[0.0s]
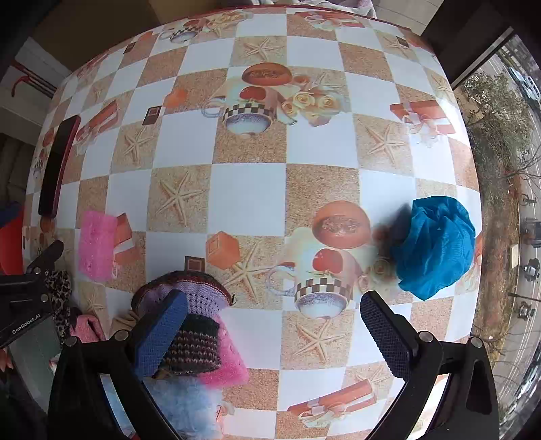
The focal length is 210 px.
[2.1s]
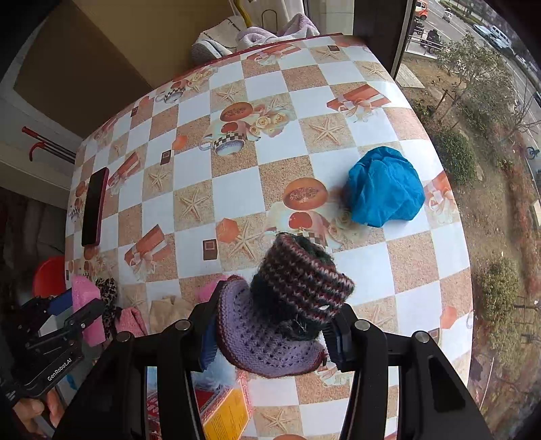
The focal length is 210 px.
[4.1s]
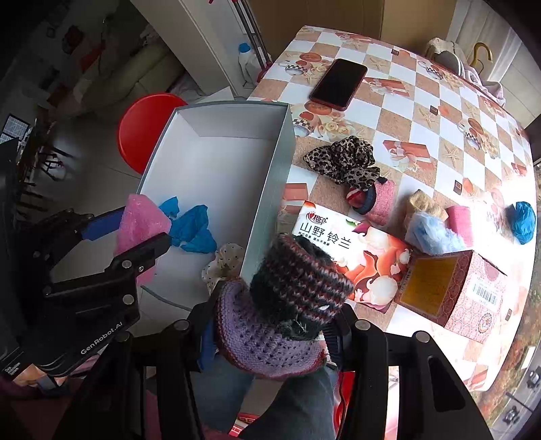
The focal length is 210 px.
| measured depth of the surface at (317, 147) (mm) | 328 |
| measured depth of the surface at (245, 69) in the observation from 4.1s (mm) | 923 |
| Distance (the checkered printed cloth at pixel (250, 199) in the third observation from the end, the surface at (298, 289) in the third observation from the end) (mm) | 86 |
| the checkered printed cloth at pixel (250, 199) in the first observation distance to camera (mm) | 174 |
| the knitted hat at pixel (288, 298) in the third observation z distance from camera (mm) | 76 |
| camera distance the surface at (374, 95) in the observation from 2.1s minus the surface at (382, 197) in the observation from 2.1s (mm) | 73 |
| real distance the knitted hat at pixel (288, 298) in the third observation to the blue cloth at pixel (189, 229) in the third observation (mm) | 287 |
